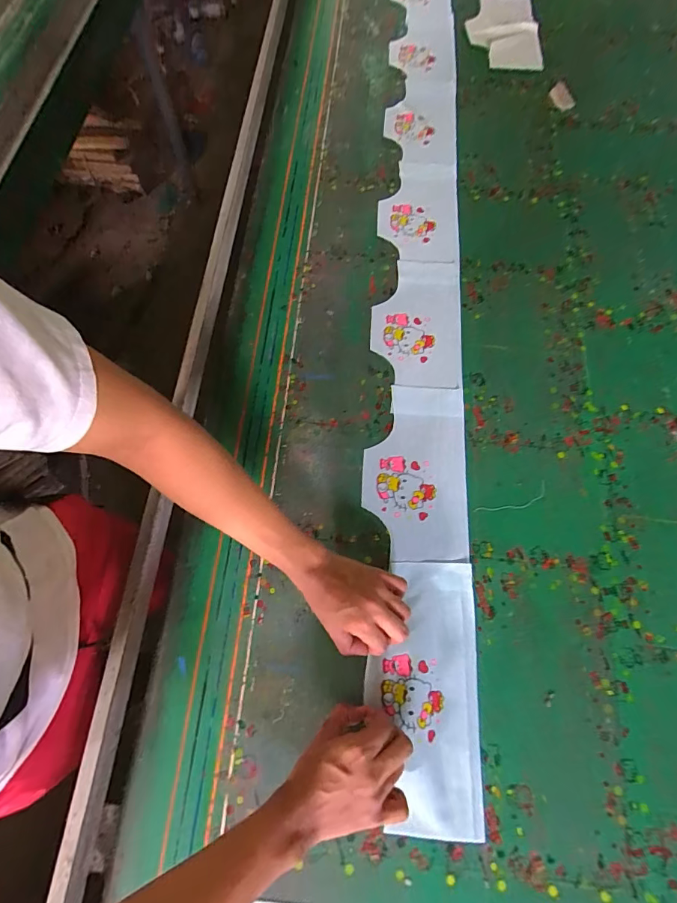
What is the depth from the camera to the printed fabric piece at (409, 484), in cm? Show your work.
Edges: (409, 387), (417, 562)
Actual span across the view ≈ 26.3 cm
Span in pixels = √((417 − 409)² + (562 − 387)²) = 175 px
Focal length ≈ 420 px
Depth = focal length × actual span / span in pixels = 420 × 26.3 / 175 = 63.1 cm
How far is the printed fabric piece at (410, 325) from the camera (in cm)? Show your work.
Edges: (415, 262), (415, 387)
Actual span across the view ≈ 21.3 cm
Span in pixels = 387 − 262 = 125 px
Depth = focal length × actual span / span in pixels = 420 × 21.3 / 125 = 71.6 cm
